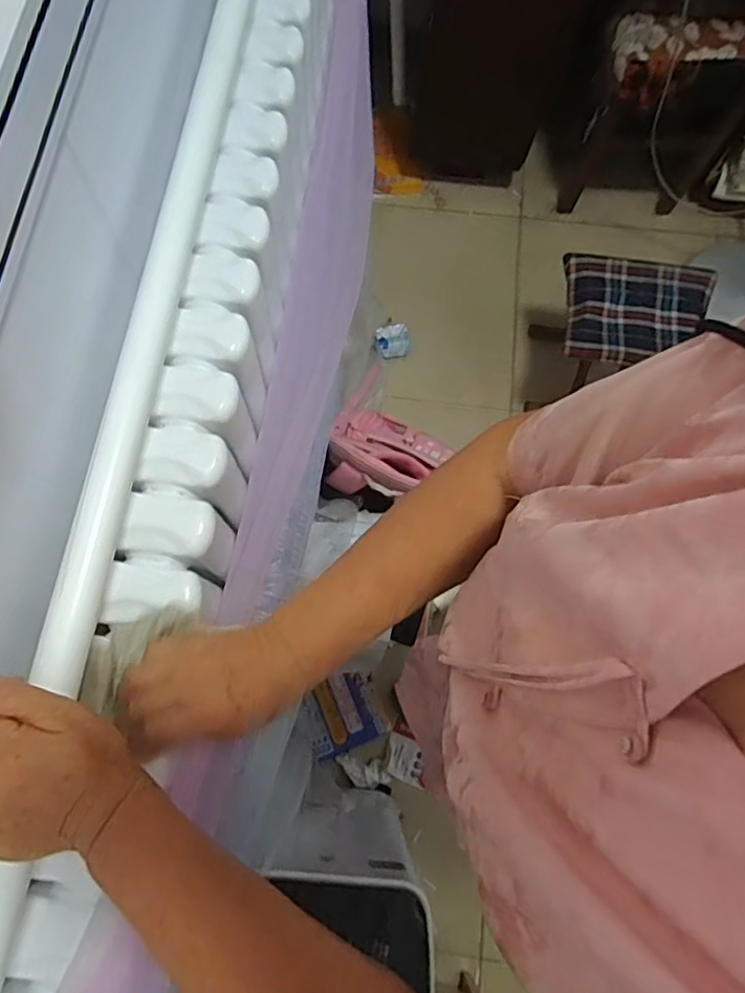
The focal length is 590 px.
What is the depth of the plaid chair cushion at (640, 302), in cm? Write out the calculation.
Endpoints: (565, 282), (716, 282)
Physical size ≈ 32.3 cm
Apparent size = 716 - 565 = 151 px
Distance = focal length × physical size / apparent size = 590 × 32.3 / 151 = 126.2 cm
